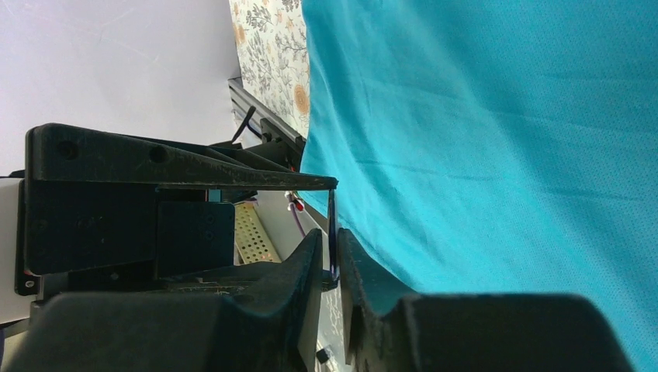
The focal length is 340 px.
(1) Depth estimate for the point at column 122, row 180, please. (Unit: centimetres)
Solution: The camera is 14.1 cm from the point at column 122, row 180.
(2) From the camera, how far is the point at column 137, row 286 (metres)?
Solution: The camera is 0.157 m from the point at column 137, row 286.
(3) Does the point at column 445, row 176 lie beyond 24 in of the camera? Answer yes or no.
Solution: No
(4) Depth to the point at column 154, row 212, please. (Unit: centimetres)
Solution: 16.7 cm from the camera.
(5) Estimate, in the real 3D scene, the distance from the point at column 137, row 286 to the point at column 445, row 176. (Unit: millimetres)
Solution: ~212 mm
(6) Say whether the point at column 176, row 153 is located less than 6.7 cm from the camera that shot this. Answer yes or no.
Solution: No
